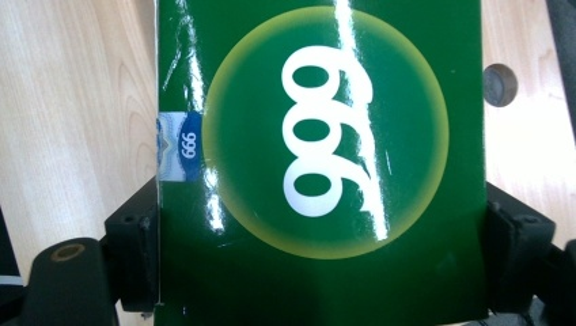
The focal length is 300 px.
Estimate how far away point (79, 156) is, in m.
0.264
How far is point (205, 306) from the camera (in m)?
0.060
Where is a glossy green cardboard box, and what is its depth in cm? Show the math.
Location: (321, 159)
Endpoints: (159, 162), (482, 162)
Apparent size = 482 - 159 = 323 px
Actual size ≈ 6.5 cm
Distance = focal length * actual size / apparent size = 300 * 6.5 / 323 = 6.0 cm
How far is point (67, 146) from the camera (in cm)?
26.3
